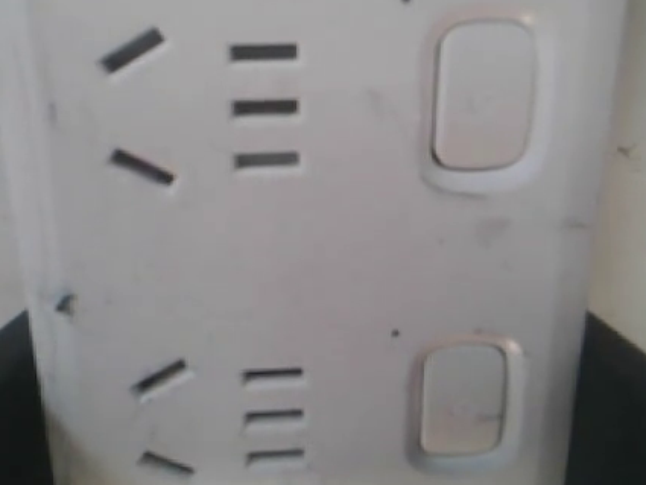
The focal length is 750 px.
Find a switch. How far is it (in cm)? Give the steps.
Pixel: (485, 57)
Edges: (479, 169), (489, 21)
Span in the image = sqrt((489 - 479)^2 + (169 - 21)^2) = 148 px
Physical span: about 1.5 cm
Distance from the camera = focal length * physical span / span in the image = 750 * 1.5 / 148 = 7.6 cm
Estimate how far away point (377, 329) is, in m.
0.08
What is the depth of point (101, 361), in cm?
8.1
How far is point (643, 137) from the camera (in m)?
0.12
